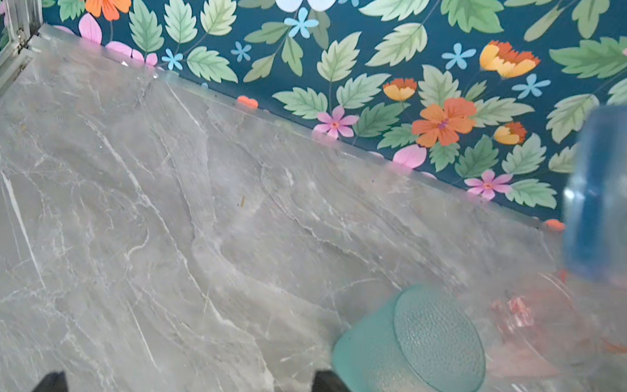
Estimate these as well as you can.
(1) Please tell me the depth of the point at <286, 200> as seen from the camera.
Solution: approximately 51 cm
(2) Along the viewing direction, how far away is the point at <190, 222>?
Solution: approximately 43 cm
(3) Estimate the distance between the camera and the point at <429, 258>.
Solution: approximately 57 cm
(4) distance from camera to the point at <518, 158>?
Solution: approximately 66 cm
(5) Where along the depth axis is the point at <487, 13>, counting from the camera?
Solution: approximately 50 cm
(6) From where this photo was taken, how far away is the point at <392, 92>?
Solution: approximately 58 cm
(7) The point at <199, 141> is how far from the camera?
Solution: approximately 49 cm
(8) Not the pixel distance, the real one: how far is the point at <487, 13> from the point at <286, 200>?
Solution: approximately 29 cm
